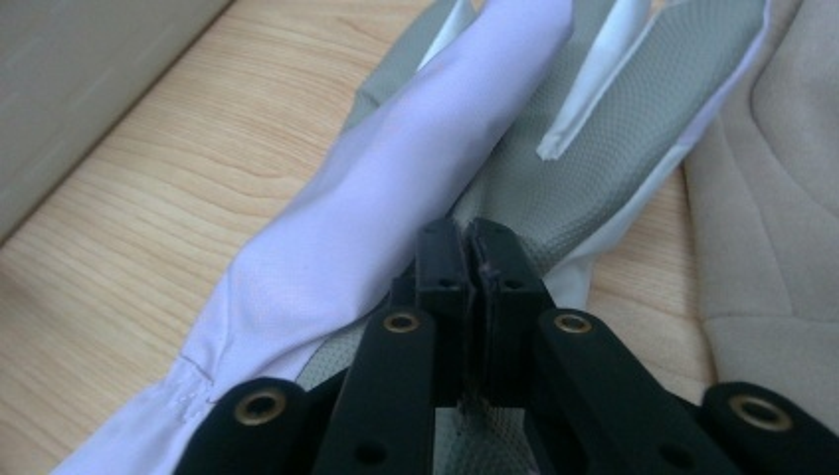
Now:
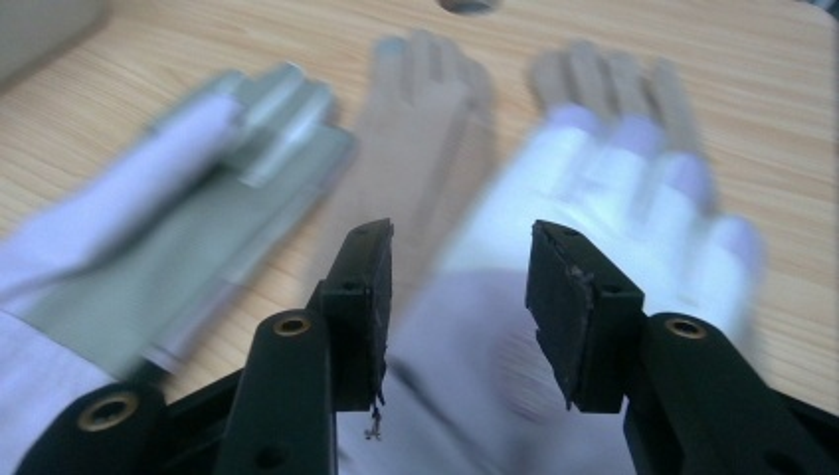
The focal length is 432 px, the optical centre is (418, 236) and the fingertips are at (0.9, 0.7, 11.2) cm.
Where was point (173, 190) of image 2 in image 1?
[478, 160]
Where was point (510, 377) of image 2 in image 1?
out of view
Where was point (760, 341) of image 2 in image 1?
out of view
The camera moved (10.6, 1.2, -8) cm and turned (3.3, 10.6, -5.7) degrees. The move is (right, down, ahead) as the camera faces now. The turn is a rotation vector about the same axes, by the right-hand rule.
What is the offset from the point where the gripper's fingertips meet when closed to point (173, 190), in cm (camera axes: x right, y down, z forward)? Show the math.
Same point in image 1: (478, 160)
Lens distortion: small
Corrected for the turn = (478, 160) rotated by (-3.3, -10.6, 5.7) degrees = (404, 188)
Shift in x = 404 - 173 = 231 px
Pixels from centre = 404 - 418 = -14 px
Depth = (focal length × move right - pixels from centre × move ahead) / shift = (432 × 10.6 - (-14) × (-8)) / 231 = (4579.2 - 112) / 231 = 4467.2 / 231 = 19.3 cm
Right of the camera = (x - centre x) × depth / focal length = (173 - 418) × 19.3 / 432 = -10.9 cm
Down from the camera = (y - centre y) × depth / focal length = (190 - 236) × 19.3 / 432 = -2.1 cm
From the fingertips = (right, down, depth) - fingertips = (-10.9, -2.1, 19.3) - (0.9, 0.7, 11.2) = (-11.8, -2.8, 8.1) cm
Would the fingertips close on that exact spot? no
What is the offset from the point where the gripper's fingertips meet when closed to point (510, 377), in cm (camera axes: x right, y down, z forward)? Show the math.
Same point in image 1: out of view, so can't triangulate
Depth ≈ 13.7 cm
Right of the camera = (x - centre x) × depth / focal length = (510 - 418) × 13.7 / 432 = 2.9 cm
Down from the camera = (y - centre y) × depth / focal length = (377 - 236) × 13.7 / 432 = 4.5 cm
From the fingertips = (right, down, depth) - fingertips = (2.9, 4.5, 13.7) - (0.9, 0.7, 11.2) = (2.0, 3.8, 2.5) cm
Would the fingertips close on that exact spot? no
